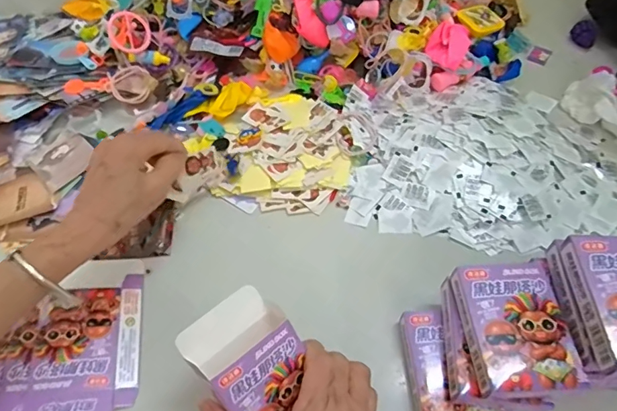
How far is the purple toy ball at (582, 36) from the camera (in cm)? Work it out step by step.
Edge pixels: (584, 19), (584, 49)
Physical size ≈ 3.7 cm
Size in pixels = 49 - 19 = 30 px
Focal length ≈ 460 px
Distance = focal length * physical size / size in pixels = 460 * 3.7 / 30 = 56.7 cm
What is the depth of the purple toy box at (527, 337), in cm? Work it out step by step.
Edge pixels: (500, 264), (536, 395)
Physical size ≈ 9.6 cm
Size in pixels = sqrt((536 - 500)^2 + (395 - 264)^2) = 136 px
Distance = focal length * physical size / size in pixels = 460 * 9.6 / 136 = 32.5 cm
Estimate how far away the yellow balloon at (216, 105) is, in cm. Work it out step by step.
Edge pixels: (186, 114), (253, 89)
Physical size ≈ 8.3 cm
Size in pixels = sqrt((253 - 186)^2 + (114 - 89)^2) = 72 px
Distance = focal length * physical size / size in pixels = 460 * 8.3 / 72 = 53.0 cm
